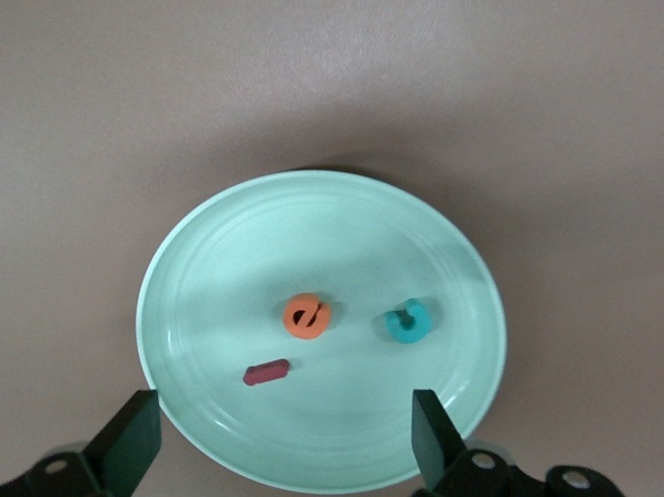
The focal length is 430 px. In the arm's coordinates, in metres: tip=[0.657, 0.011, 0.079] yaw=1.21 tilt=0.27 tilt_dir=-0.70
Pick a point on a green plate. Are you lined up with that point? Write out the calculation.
Green plate: at (346, 238)
Spot straight below the gripper: (307, 304)
Error right in the picture ≈ 0.021 m
Error up in the picture ≈ 0.037 m
Picture right, in the arm's axes = (cos(yaw), sin(yaw)) = (cos(1.21), sin(1.21)) = (0.353, 0.936)
Picture up, in the arm's axes = (-sin(yaw), cos(yaw)) = (-0.936, 0.353)
Move = error right · picture right + error up · picture up = 0.021 · (0.353, 0.936) + 0.037 · (-0.936, 0.353) = (-0.027, 0.033) m
Target = tip + move = (0.657, 0.011) + (-0.027, 0.033) = (0.630, 0.044) m
Distance to move = √((-0.027)² + 0.033²) = 0.043 m
Lined up (within 0.02 m)? 0.043 ≥ 0.02, so no
